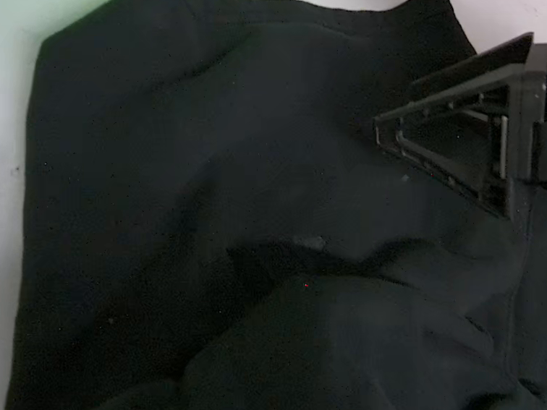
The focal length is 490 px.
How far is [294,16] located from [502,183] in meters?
0.167

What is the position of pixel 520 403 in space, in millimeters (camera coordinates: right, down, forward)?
(122, 91, 238)

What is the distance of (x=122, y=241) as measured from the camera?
0.216m

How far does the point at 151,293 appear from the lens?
0.214 m

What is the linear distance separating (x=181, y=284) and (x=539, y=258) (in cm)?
24.9

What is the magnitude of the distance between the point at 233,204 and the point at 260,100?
0.197 feet

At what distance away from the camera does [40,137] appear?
213mm

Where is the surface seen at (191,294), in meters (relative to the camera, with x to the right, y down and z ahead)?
(-0.035, 0.036, 0.219)

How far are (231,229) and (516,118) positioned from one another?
138 mm

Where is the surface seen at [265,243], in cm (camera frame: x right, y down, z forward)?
(-0.3, 1.7, 24.5)

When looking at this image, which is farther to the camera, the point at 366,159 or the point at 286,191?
the point at 366,159

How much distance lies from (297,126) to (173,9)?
89mm

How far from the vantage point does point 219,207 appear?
239 mm

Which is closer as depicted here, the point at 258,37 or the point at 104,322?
the point at 104,322

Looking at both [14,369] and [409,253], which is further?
[409,253]

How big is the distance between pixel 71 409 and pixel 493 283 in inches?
9.33

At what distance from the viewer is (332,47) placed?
0.311 metres

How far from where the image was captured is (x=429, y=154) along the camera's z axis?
24.4cm

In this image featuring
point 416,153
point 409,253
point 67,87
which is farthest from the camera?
point 409,253

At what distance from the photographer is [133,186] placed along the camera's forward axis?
223 mm

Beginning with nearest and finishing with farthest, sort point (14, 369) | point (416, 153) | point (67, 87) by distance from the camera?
point (14, 369) < point (67, 87) < point (416, 153)

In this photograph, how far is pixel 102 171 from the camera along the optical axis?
0.219 meters

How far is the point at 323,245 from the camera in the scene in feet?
0.855
